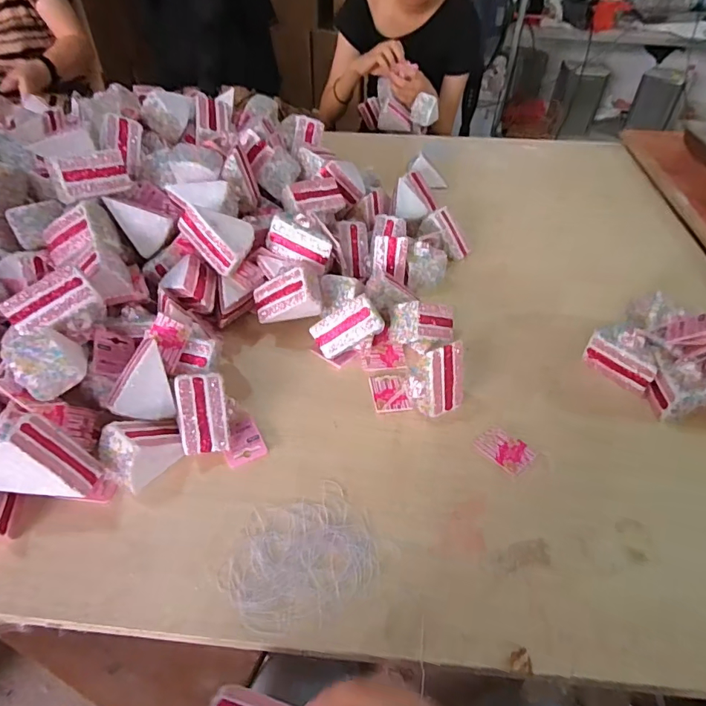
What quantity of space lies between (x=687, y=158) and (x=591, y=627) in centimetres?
116.6

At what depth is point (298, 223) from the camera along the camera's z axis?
633mm

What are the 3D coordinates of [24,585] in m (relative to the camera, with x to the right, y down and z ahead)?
(-0.303, 0.216, 0.401)

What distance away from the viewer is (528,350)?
64.4 cm

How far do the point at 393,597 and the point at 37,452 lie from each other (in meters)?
0.346

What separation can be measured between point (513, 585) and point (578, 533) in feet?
0.290

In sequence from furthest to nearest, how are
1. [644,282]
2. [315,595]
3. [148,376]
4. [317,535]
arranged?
[644,282] > [148,376] > [317,535] > [315,595]

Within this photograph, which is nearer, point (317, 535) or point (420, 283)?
point (317, 535)

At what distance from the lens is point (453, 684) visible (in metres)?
0.608

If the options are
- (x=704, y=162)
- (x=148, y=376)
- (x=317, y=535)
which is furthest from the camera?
(x=704, y=162)

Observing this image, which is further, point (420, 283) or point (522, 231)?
point (522, 231)

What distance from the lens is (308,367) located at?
0.611 m

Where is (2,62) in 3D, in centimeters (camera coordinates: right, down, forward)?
(-93.0, -75.9, 131.2)

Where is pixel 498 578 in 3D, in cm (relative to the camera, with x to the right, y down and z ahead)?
(13.6, 21.3, 40.2)

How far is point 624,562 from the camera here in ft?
1.353

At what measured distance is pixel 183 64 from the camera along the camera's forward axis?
159.8cm

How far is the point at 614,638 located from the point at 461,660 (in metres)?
0.137

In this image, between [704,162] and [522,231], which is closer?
[522,231]

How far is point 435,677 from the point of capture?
62.0 centimetres

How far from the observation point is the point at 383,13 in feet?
4.476

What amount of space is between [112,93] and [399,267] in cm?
59.5

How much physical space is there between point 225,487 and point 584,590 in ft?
1.200

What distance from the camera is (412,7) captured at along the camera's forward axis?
1268 millimetres
